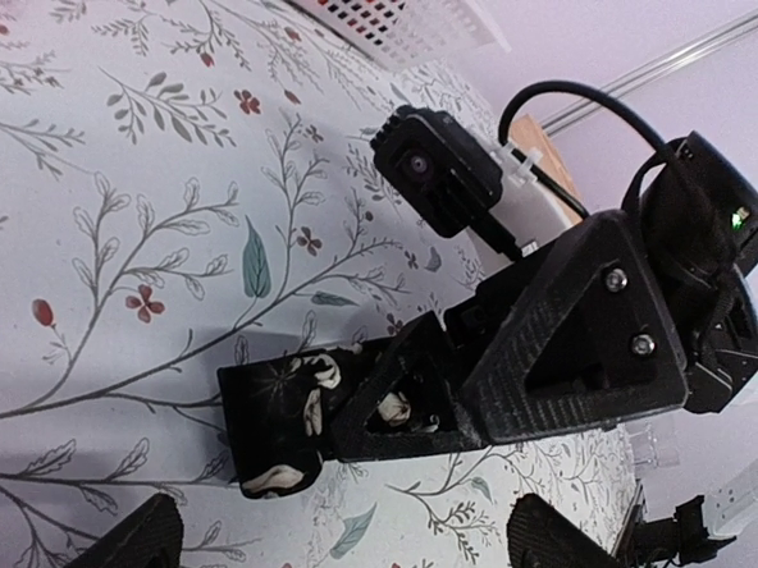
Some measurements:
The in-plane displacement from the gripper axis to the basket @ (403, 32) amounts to 1.8 inches to the right and 5.9 inches up.
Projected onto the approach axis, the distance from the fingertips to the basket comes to 11.8 inches.
